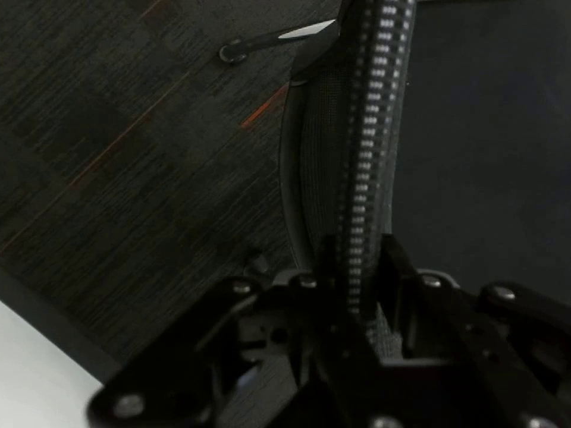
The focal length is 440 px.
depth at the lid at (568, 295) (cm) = Not in frame
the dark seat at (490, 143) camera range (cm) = 65
